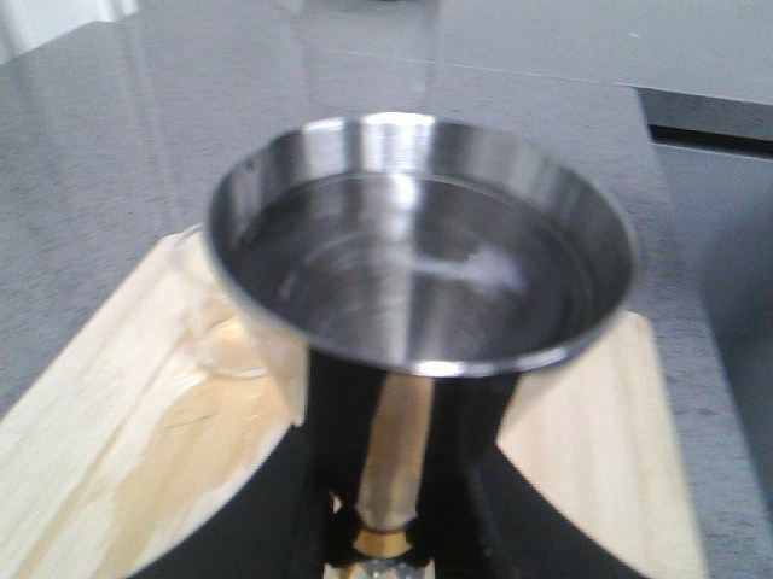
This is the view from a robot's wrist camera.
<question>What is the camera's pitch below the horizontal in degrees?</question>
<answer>40°</answer>
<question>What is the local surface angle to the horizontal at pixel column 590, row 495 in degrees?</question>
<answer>2°</answer>
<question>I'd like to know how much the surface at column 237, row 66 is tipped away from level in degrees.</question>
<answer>0°</answer>
